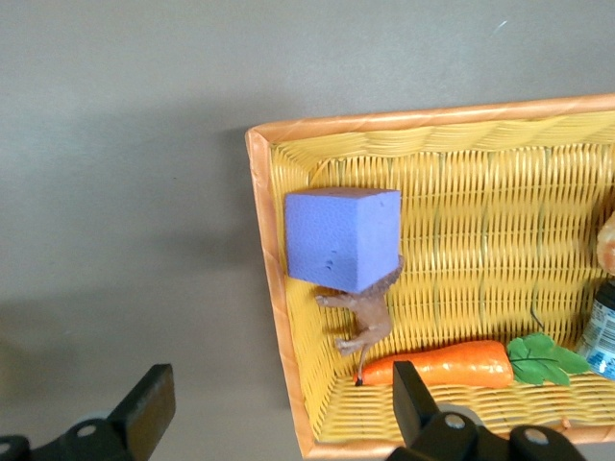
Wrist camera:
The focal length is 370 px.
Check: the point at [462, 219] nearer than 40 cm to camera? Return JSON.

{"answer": true}

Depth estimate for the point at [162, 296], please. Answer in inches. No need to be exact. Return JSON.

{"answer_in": 13}

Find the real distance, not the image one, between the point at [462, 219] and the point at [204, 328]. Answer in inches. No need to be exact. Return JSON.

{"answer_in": 10}

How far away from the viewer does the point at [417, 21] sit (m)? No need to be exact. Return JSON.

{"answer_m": 0.28}

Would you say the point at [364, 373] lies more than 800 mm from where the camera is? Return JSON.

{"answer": false}

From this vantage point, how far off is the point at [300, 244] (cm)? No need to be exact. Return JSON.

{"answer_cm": 26}

